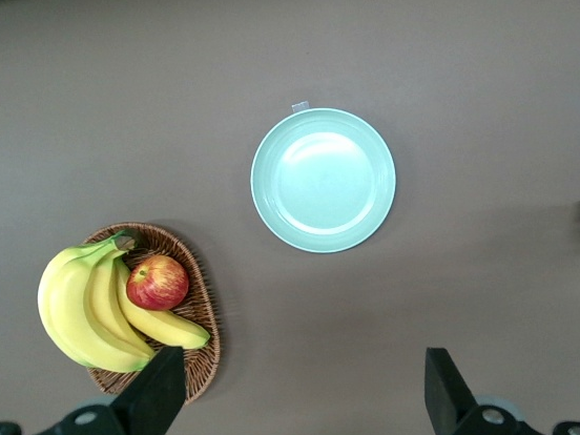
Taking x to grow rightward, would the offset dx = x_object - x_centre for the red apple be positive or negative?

negative

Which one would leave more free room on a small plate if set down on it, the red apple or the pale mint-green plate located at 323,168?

the red apple

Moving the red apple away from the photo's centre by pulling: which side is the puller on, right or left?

left

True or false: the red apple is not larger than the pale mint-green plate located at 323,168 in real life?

true

